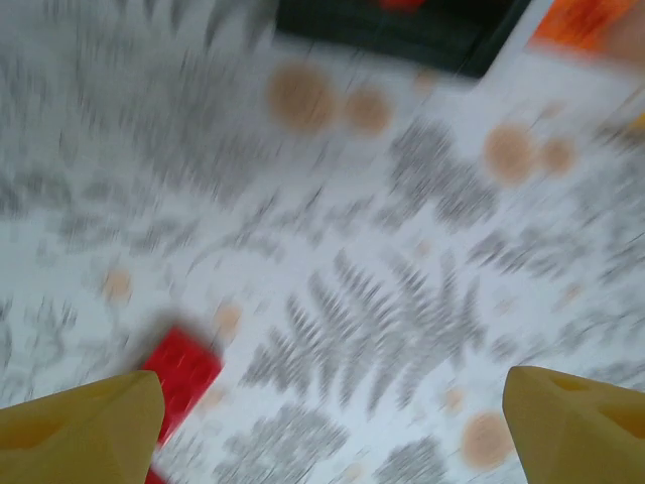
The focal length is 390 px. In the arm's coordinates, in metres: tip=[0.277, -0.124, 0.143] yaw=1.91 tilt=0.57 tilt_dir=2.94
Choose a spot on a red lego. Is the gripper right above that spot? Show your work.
Red lego: pixel (186, 368)
Where the gripper would land: (259, 311)
Error right in the picture ≈ -0.038 m
Error up in the picture ≈ -0.024 m
Picture right, in the arm's axes = (cos(yaw), sin(yaw)) = (cos(1.91), sin(1.91)) = (-0.333, 0.943)
Picture up, in the arm's axes = (-sin(yaw), cos(yaw)) = (-0.943, -0.333)
Move = error right × picture right + error up × picture up = -0.038 × (-0.333, 0.943) + (-0.024) × (-0.943, -0.333) = (0.035, -0.028) m
Target = tip + move = (0.277, -0.124) + (0.035, -0.028) = (0.312, -0.152) m
Distance to move = √(0.035² + (-0.028)²) = 0.045 m
Lined up (within 0.02 m)? 0.045 ≥ 0.02, so no
